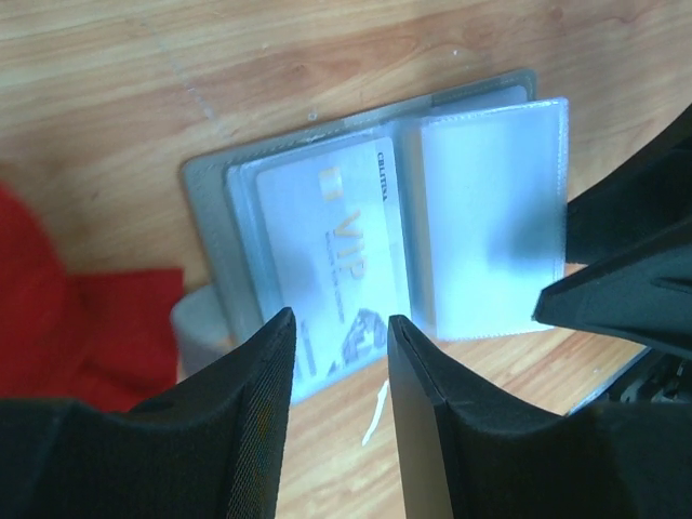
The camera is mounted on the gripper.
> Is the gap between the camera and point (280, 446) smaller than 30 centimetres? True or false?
True
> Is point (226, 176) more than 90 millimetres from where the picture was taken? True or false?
True
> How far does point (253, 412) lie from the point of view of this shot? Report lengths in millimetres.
I'd say 81 millimetres.
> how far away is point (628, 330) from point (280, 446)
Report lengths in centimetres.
Best guess: 12.1 centimetres.
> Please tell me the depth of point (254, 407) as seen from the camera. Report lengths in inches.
Roughly 3.3 inches from the viewpoint.
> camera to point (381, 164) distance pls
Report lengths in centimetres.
That's 16.9 centimetres.
